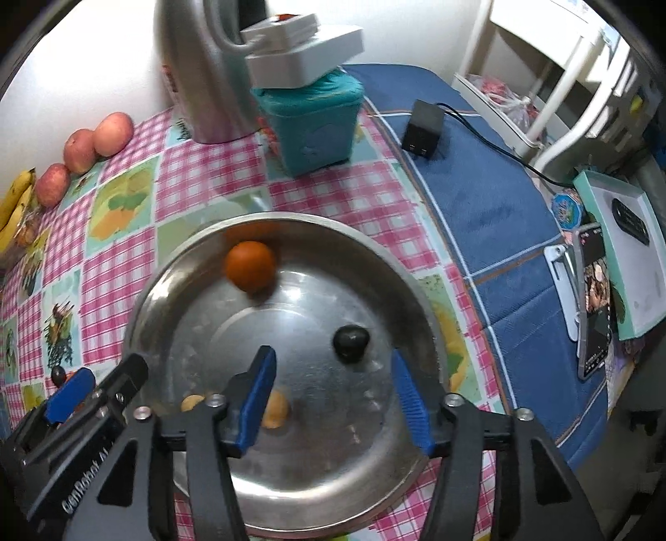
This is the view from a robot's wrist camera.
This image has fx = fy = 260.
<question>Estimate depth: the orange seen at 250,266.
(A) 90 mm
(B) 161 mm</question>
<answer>(B) 161 mm</answer>
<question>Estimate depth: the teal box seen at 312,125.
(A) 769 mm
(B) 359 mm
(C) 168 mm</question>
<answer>(C) 168 mm</answer>
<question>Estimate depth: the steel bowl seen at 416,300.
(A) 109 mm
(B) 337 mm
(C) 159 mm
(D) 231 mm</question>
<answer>(C) 159 mm</answer>
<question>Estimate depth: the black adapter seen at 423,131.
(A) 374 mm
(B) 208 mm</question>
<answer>(B) 208 mm</answer>
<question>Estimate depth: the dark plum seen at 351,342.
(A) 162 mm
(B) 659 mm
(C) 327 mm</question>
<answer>(A) 162 mm</answer>
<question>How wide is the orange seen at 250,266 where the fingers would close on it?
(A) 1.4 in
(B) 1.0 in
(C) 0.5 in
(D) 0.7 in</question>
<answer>(A) 1.4 in</answer>
